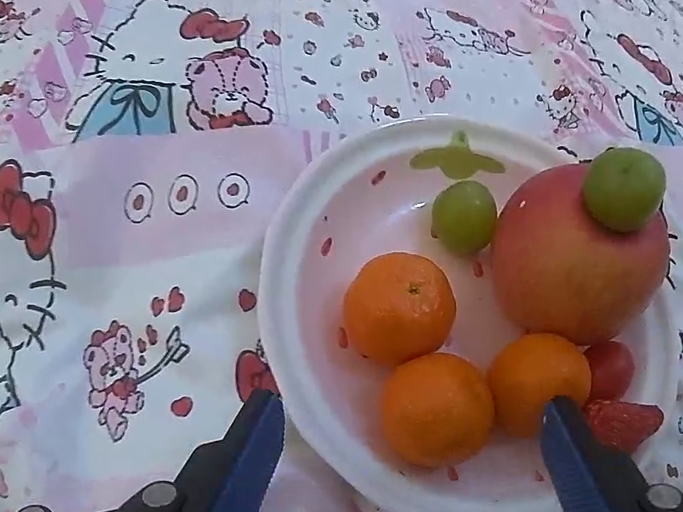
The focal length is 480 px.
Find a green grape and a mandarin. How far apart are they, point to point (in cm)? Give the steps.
Green grape: at (465, 210), depth ≈ 21.3 cm
Mandarin: at (400, 301), depth ≈ 17.1 cm
Offset across the image ≈ 4.8 cm
Depth offset = 21.3 - 17.1 = 4.2 cm
Total distance = √(offset across the image² + depth offset²) = √(4.8² + 4.2²) = 6.4 cm
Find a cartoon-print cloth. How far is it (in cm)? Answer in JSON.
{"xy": [83, 140], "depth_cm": 17.6}
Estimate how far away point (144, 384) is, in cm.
16.1
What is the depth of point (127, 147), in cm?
18.4
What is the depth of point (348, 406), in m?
0.177
